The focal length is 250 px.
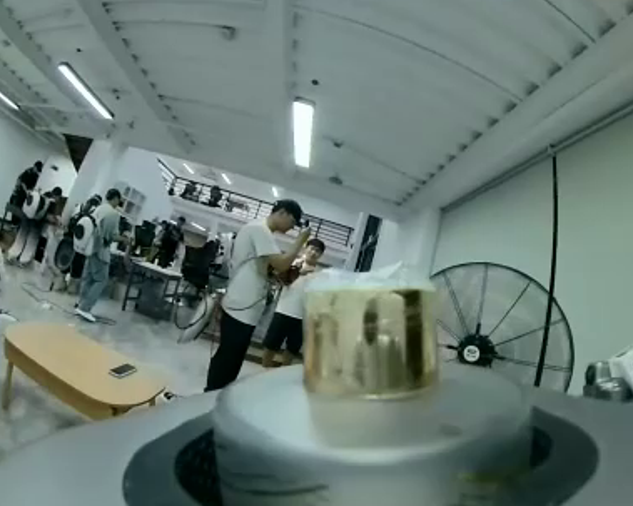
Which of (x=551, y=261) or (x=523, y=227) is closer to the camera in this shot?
(x=551, y=261)

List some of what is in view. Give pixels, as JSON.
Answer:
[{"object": "shiny gold cap", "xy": [369, 339]}]

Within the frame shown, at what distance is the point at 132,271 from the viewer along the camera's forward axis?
406.7 centimetres

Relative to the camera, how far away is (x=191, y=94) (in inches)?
110.57

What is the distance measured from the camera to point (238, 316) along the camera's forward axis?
1.76 meters

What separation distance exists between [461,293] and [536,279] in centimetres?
90.4

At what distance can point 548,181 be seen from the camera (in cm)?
134.4

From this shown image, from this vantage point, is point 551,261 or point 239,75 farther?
point 239,75

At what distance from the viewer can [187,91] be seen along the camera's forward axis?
9.049 feet

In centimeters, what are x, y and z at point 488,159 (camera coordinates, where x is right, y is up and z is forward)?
(150.9, 85.8, 183.5)

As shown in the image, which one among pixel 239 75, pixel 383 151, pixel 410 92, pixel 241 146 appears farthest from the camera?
pixel 241 146

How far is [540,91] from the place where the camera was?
1.18m

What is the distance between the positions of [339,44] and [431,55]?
28.07 inches

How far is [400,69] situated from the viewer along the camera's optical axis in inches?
65.42

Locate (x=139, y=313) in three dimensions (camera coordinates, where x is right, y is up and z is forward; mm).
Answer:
(-3016, -994, 3919)

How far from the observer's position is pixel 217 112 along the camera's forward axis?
10.134 ft

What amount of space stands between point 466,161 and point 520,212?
0.86 m

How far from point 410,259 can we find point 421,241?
36.7 cm
